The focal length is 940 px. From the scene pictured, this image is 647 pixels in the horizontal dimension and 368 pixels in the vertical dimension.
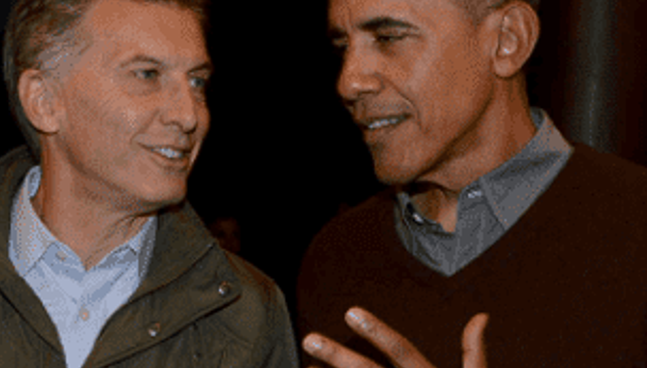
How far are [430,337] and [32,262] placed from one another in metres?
0.75

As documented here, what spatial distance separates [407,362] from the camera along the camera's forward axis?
3.93 feet

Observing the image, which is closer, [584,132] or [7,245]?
[7,245]

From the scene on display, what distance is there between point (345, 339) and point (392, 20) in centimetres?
60

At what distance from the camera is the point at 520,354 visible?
60.3 inches

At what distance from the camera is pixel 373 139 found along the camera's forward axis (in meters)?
1.78

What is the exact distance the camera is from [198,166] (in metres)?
19.9

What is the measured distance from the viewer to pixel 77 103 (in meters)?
1.78

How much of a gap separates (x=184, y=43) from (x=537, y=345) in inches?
33.5

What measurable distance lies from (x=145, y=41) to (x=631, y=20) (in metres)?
2.15

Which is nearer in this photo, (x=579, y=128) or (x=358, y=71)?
(x=358, y=71)

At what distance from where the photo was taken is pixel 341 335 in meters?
1.79

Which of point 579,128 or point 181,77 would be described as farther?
point 579,128

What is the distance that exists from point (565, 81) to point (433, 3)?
1802 mm

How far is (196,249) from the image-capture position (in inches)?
68.3

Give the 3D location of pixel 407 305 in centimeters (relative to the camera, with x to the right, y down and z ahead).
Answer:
(15, 22, 168)

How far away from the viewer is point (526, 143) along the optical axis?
177cm

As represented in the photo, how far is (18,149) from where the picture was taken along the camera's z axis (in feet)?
6.28

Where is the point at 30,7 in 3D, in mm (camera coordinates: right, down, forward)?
(-571, -343, 1855)

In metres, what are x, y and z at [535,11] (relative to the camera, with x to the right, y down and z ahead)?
(0.41, -0.33, 1.86)

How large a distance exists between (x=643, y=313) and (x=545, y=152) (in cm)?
36
